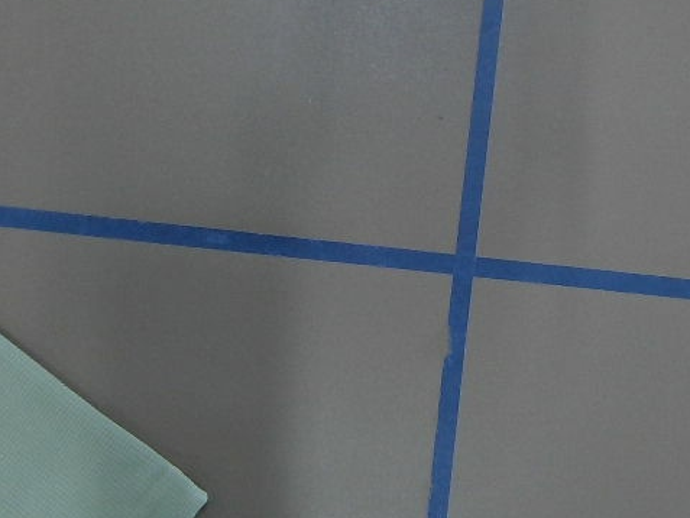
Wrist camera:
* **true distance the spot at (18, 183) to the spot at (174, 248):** 0.080 metres
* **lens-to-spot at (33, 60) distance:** 0.331 metres
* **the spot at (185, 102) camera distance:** 0.330 metres
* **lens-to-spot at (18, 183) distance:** 0.331 metres
